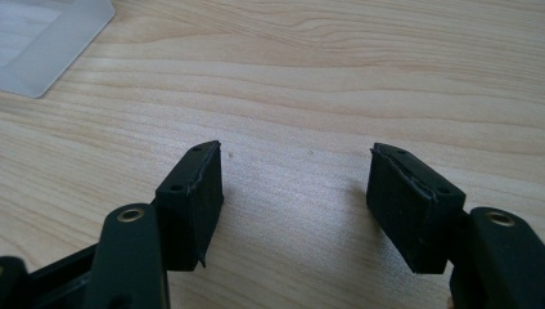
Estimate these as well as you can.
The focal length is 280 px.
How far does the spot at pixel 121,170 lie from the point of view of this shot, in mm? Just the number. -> 114
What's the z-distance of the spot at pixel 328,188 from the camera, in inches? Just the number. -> 4.4
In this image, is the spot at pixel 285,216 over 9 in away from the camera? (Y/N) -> N
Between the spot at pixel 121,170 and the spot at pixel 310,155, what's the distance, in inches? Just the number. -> 3.1
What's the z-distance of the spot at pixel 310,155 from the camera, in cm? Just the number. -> 11.8
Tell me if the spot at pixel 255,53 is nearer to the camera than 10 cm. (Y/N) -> N
